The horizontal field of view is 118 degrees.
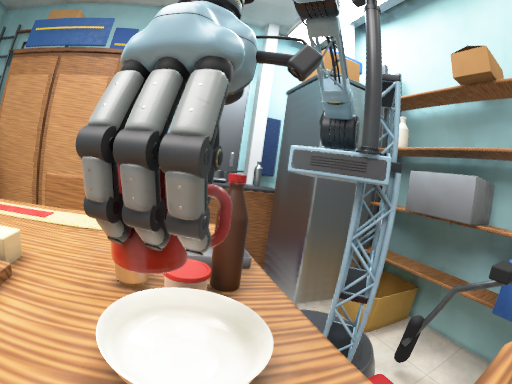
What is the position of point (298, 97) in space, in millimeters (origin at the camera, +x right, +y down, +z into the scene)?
(375, -835, 2064)

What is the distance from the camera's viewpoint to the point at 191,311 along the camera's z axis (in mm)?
310

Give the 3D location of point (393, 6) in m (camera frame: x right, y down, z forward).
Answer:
(1.509, -2.035, 1.890)

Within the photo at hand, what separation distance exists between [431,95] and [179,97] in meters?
1.913

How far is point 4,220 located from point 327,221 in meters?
1.853

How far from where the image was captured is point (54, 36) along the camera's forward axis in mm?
1530

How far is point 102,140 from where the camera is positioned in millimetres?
120

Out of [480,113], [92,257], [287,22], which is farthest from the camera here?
[287,22]

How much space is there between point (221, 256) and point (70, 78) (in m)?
2.422

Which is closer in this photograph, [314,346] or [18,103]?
[314,346]

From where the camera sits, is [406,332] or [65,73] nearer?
[406,332]

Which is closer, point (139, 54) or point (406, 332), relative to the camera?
point (139, 54)

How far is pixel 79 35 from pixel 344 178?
2634 millimetres

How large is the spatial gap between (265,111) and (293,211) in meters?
1.489

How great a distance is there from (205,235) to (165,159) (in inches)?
2.19

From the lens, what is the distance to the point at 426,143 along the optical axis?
1683 millimetres

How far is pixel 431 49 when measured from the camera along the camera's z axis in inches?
60.87

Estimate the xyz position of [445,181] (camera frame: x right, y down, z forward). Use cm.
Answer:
(109.0, -6.0, 113.9)

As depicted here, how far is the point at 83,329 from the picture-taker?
0.769ft

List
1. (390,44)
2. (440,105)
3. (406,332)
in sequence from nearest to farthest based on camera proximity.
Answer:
(406,332), (440,105), (390,44)

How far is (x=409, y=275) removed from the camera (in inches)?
67.26

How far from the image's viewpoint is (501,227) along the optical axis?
1.021 m

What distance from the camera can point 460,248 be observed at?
1.308m
